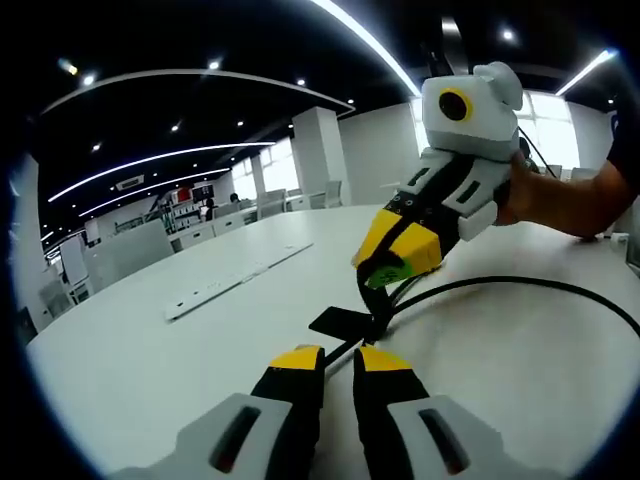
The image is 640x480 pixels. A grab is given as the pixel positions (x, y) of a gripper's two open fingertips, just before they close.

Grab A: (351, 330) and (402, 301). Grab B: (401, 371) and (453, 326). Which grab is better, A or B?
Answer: A

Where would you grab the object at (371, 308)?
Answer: [[415, 293], [433, 306]]

